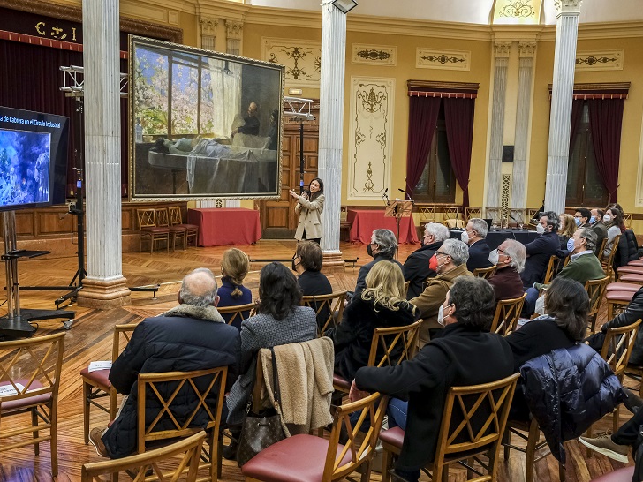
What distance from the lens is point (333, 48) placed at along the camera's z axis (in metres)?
8.89

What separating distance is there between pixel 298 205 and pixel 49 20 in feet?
17.2

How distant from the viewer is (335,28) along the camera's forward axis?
886 centimetres

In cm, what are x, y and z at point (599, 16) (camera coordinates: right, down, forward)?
(577, -467, 1292)

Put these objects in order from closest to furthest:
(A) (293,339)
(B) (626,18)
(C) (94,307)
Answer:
(A) (293,339), (C) (94,307), (B) (626,18)

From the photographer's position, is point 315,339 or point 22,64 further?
point 22,64

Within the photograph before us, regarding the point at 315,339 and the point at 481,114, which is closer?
the point at 315,339

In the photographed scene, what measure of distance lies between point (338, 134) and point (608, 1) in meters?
7.57

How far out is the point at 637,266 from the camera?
7.80 m

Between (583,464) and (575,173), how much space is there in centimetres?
1122

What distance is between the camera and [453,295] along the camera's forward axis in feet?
8.86

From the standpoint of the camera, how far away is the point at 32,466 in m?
3.23

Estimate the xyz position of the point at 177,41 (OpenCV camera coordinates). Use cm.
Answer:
(-266, -366, 1132)

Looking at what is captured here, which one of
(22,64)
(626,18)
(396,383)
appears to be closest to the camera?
(396,383)

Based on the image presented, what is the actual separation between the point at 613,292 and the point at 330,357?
3.84 metres

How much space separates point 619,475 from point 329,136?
6.97 metres

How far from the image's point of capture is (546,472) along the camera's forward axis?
341 cm

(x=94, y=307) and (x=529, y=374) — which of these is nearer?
(x=529, y=374)

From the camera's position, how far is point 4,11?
30.4 ft

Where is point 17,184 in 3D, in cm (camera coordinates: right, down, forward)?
(-261, -49, 526)

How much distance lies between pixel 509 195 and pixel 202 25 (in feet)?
24.2

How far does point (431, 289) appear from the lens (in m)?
4.16

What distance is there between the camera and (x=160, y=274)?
847 centimetres
